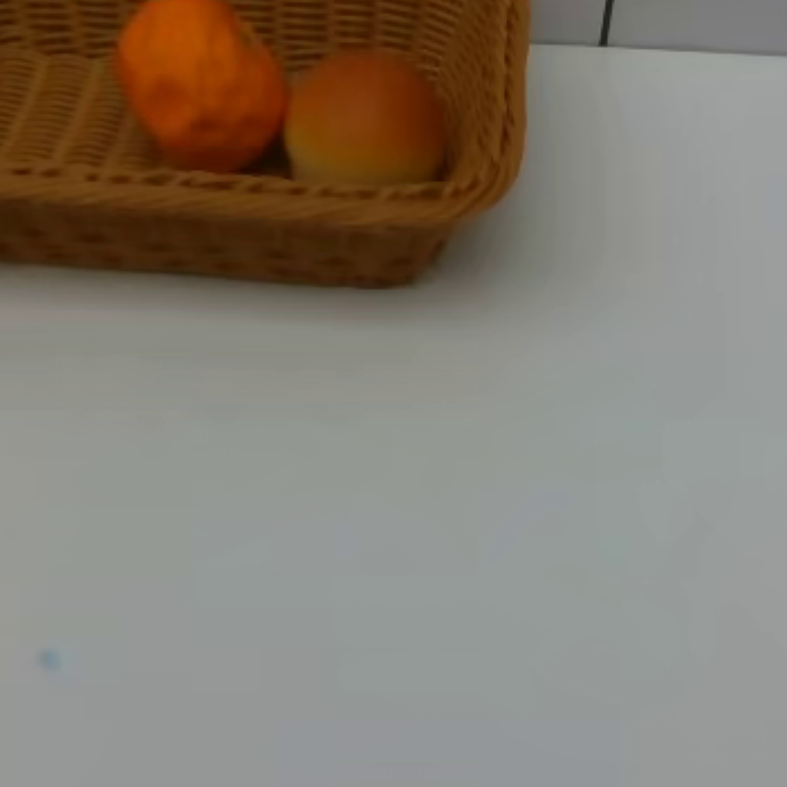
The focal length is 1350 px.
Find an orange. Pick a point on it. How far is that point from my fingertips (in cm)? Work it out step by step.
Where the fingertips would meet: at (384, 752), depth ≈ 12.0 cm
Orange: at (207, 88), depth ≈ 52.7 cm
Forward = object depth - fingertip depth = 52.7 - 12.0 = 40.7 cm
Right of the fingertips ≈ -5.3 cm
Down from the fingertips ≈ -15.4 cm
Total distance = sqrt(forward^2 + right^2 + down^2) = sqrt(40.7^2 + (-5.3)^2 + (-15.4)^2) = 43.8 cm
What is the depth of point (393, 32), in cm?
62.1
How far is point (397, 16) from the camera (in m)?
0.617
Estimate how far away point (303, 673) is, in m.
0.424
